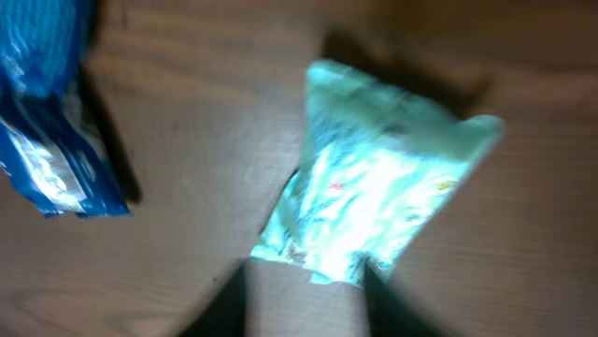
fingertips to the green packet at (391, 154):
57 mm
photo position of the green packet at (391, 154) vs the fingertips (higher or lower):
higher
